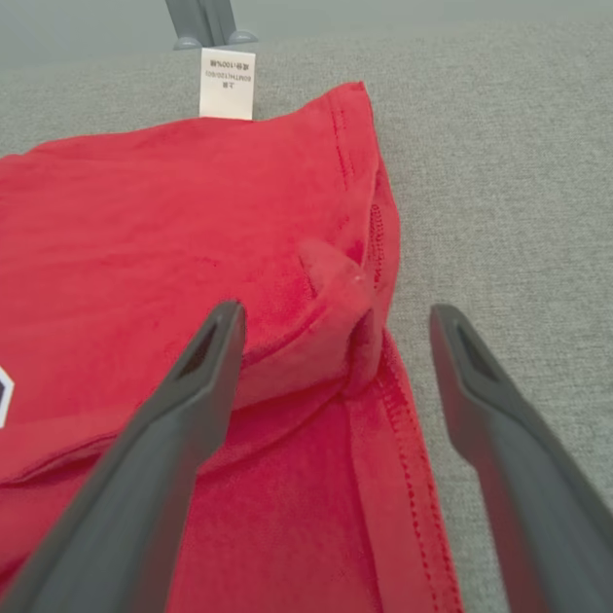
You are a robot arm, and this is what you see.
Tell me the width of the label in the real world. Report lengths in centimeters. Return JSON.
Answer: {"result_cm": 2.5}
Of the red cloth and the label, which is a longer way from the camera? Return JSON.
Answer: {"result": "label"}
